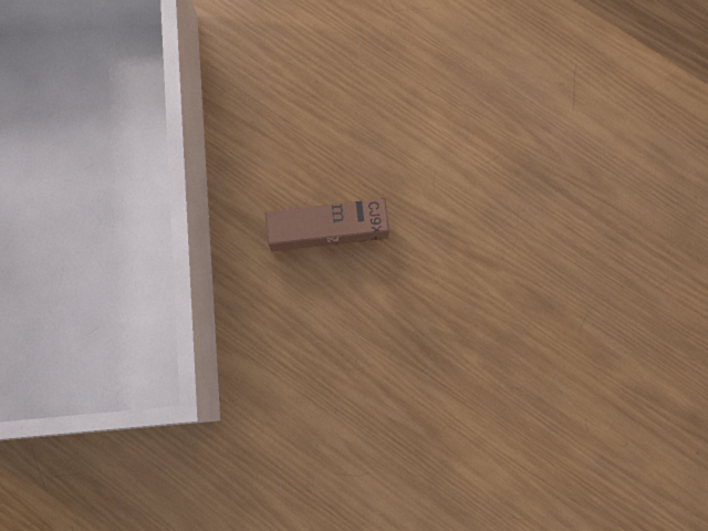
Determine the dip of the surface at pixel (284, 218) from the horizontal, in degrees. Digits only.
0
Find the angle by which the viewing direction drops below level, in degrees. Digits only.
79
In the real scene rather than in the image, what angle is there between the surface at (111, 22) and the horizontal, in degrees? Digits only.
88
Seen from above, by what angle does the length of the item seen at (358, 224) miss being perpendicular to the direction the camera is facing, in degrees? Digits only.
6
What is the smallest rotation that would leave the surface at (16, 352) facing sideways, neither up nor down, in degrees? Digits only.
90
